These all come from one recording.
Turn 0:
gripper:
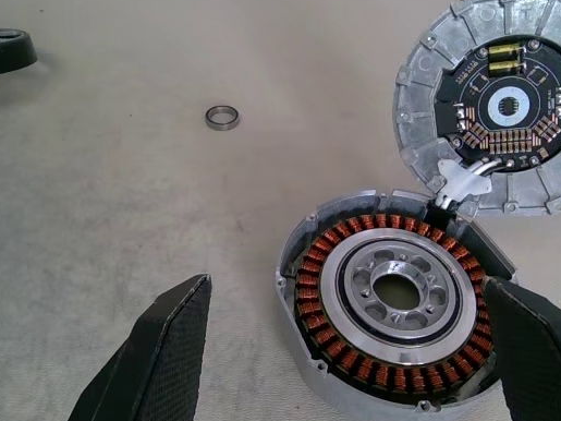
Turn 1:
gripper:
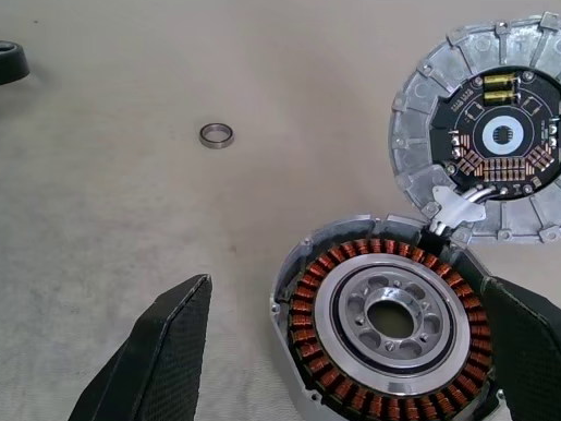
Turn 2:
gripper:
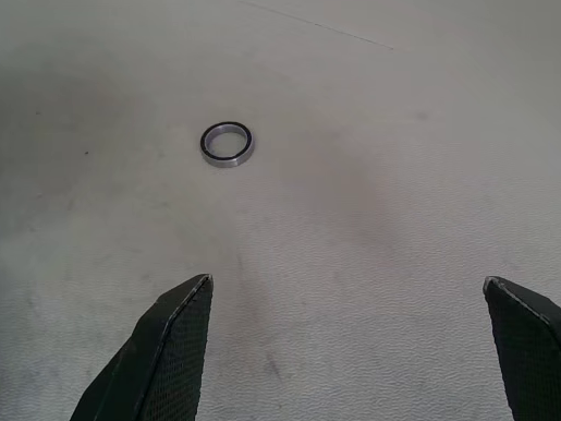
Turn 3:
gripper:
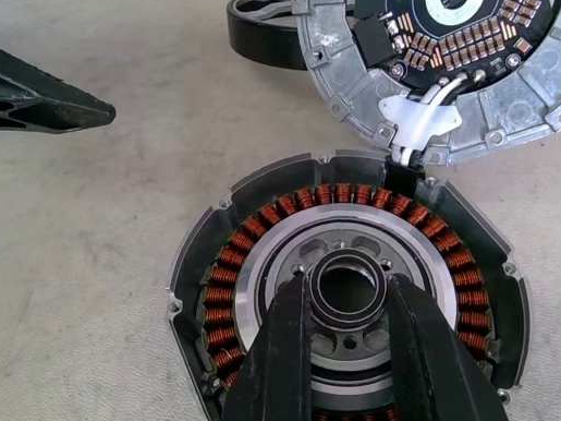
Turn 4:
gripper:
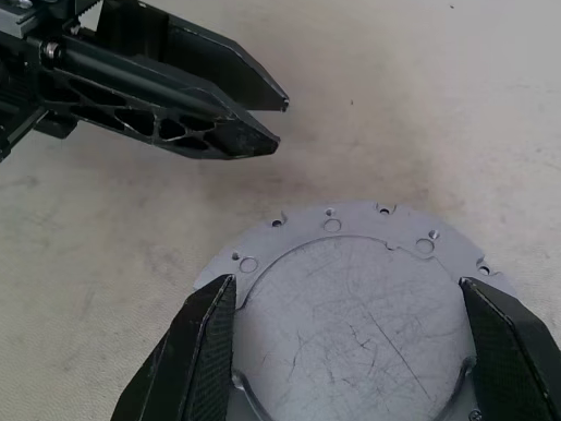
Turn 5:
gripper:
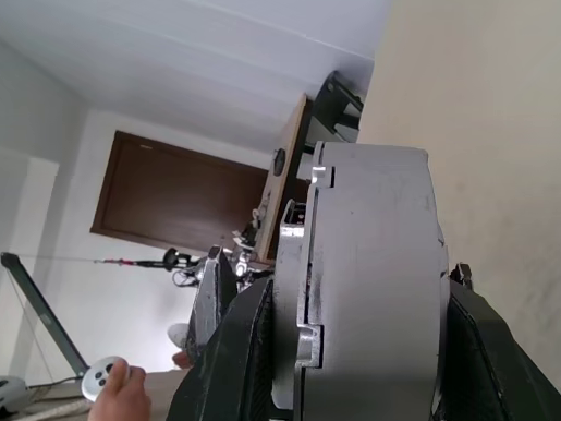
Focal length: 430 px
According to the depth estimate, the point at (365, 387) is 7 centimetres from the camera.
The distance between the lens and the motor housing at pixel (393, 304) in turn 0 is 15 centimetres.
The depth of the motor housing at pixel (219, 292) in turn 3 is 10 centimetres.
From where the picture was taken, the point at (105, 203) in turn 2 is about 16 centimetres away.
